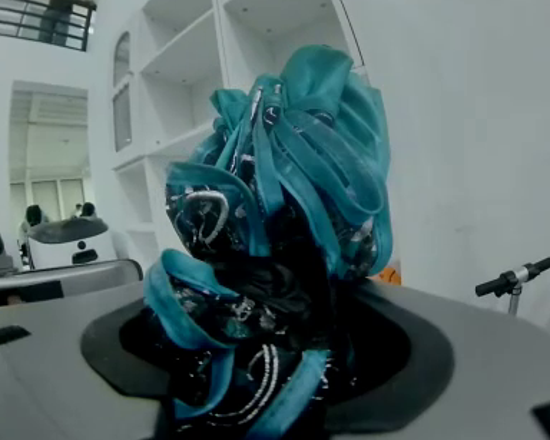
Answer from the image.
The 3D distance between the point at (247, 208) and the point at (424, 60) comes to 71.8 centimeters.
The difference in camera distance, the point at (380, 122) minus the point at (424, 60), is -35.6 centimeters.
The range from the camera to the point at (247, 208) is 8.6 centimeters.
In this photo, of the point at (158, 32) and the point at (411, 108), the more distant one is the point at (158, 32).
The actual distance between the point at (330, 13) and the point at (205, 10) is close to 62.1 centimeters.
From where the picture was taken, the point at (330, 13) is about 48.8 centimeters away.
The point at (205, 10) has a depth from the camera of 67.0 centimeters.
